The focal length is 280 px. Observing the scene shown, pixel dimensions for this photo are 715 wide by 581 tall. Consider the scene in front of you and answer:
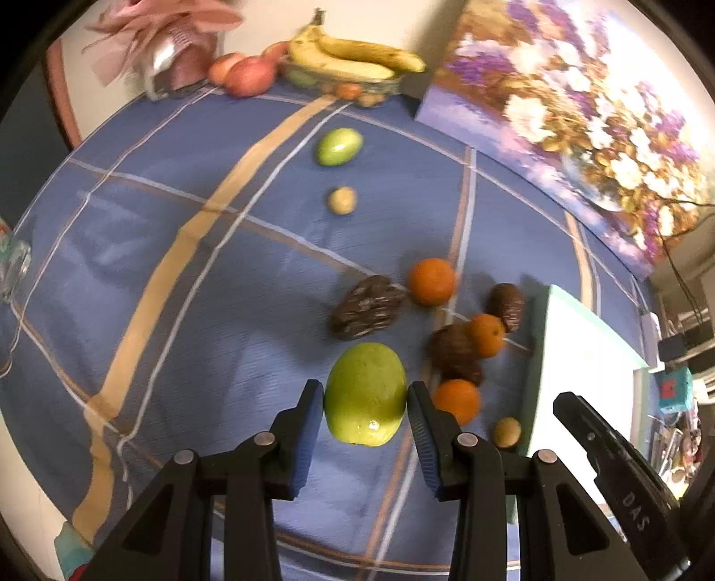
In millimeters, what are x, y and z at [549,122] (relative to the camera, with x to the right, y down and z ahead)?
(273, -278, 253)

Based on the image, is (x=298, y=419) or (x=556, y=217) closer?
(x=298, y=419)

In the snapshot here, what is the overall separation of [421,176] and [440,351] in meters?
0.202

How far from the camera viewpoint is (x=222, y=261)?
0.646 ft

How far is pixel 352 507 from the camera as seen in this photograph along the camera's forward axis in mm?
154

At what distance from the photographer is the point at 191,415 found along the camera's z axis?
0.506ft

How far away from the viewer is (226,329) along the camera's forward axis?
181 mm

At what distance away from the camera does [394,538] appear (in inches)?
5.88

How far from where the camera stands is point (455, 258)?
24.5 cm

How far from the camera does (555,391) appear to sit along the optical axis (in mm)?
219

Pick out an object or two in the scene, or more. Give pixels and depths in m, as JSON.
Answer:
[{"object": "white tray", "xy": [536, 358], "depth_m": 0.205}, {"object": "small tan fruit", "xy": [342, 200], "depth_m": 0.223}, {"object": "blue checked table", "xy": [188, 286], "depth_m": 0.184}, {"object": "tan ball", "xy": [506, 432], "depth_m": 0.179}, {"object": "green apple", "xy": [365, 393], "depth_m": 0.113}]

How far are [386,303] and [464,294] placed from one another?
0.292ft

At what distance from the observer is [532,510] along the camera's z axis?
0.176 ft

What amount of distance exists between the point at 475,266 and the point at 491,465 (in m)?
0.216

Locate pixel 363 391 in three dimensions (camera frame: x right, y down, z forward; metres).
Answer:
(0.001, 0.033, 0.114)

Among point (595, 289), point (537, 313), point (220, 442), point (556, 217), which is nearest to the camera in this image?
point (220, 442)

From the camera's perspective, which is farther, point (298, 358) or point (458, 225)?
point (458, 225)

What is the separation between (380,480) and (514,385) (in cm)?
14.4
